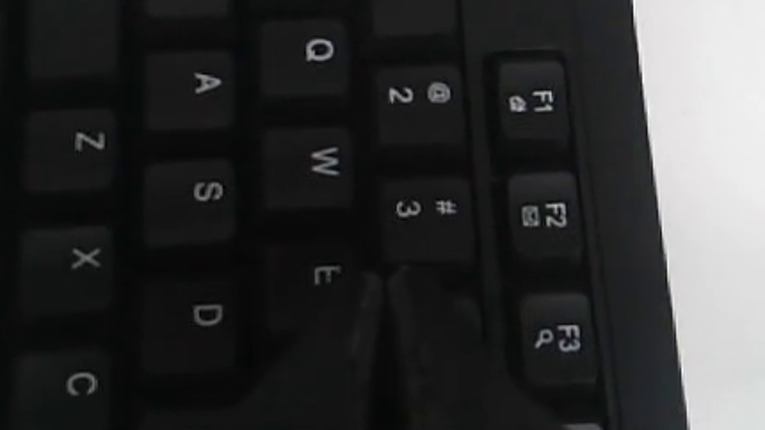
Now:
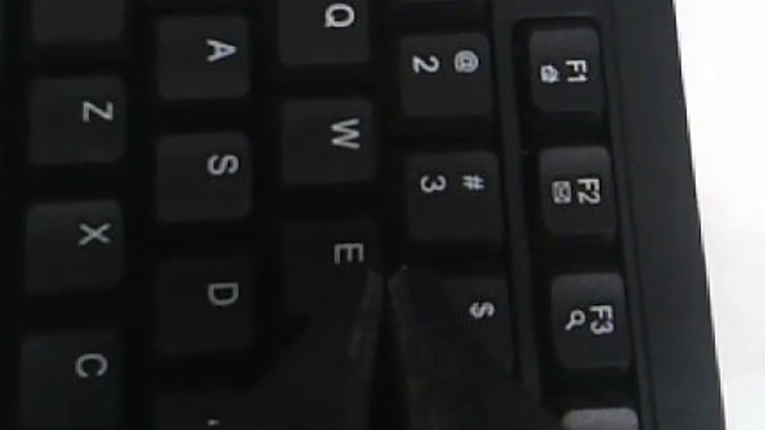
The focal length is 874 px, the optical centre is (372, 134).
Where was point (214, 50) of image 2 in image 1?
[201, 83]
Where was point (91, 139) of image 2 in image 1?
[83, 168]
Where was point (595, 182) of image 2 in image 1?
[561, 206]
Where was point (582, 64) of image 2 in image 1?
[549, 95]
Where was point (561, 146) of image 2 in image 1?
[529, 172]
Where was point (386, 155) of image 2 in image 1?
[363, 182]
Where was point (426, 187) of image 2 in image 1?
[401, 212]
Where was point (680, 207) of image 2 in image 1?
[643, 229]
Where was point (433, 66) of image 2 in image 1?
[407, 97]
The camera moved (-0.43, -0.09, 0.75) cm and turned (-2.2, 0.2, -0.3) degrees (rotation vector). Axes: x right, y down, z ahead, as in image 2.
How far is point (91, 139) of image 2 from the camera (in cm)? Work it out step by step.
Match in image 1: (83, 168)
Lens distortion: small
Corrected for the turn = (83, 168) rotated by (2.2, -0.2, 0.3) degrees = (80, 133)
Disparity in x = 80 - 91 = -11 px
Pixels from centre = 80 - 372 = -292 px
Depth = (focal length * move right - pixels from centre * move ahead) / disparity = (874 * (-0.43) - (-292) * 0.75) / (-11) = (-375.82 - (-219)) / (-11) = -156.82 / (-11) = 14.3 cm
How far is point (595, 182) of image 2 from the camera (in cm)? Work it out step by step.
Match in image 1: (561, 206)
Lens distortion: small
Corrected for the turn = (561, 206) rotated by (2.2, -0.2, 0.3) degrees = (557, 173)
Disparity in x = 557 - 595 = -38 px
Pixels from centre = 557 - 372 = 185 px
Depth = (focal length * move right - pixels from centre * move ahead) / disparity = (874 * (-0.43) - 185 * 0.75) / (-38) = (-375.82 - 138.75) / (-38) = -514.57 / (-38) = 13.5 cm
